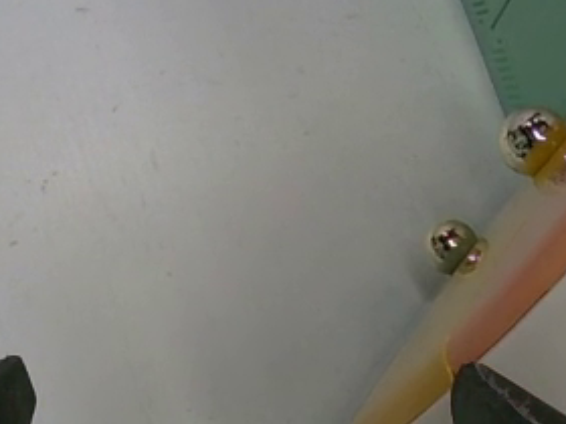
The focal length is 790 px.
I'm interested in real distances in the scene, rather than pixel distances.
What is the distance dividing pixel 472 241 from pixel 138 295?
14.9cm

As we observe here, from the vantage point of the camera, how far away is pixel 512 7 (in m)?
0.438

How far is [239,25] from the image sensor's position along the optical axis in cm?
45.1

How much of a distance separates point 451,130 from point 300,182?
96 mm

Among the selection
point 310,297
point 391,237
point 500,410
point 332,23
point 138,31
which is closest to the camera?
point 500,410

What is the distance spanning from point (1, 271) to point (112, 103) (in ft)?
0.350

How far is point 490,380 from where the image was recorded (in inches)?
5.20

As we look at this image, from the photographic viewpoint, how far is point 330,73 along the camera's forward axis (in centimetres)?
44.5

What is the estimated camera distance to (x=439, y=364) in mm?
179

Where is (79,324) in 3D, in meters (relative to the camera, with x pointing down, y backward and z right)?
(0.050, -0.346, -0.090)

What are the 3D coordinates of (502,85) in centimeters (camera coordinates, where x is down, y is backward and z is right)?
(-6.9, -45.0, 12.2)

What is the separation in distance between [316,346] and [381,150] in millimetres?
119

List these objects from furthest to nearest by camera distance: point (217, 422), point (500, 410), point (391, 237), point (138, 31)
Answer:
point (138, 31) > point (391, 237) > point (217, 422) > point (500, 410)

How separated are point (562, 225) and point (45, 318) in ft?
0.826

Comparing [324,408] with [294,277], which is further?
[294,277]

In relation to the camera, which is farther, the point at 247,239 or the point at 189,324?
the point at 247,239

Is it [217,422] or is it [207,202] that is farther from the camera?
[207,202]

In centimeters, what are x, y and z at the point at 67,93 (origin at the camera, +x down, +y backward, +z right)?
(-5.9, -40.7, -10.9)

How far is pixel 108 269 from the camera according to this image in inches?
14.23

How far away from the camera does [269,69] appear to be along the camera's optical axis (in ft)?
1.440

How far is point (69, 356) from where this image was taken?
33.7cm

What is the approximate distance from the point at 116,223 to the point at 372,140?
144 mm

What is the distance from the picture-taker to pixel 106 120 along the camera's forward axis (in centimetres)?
40.3
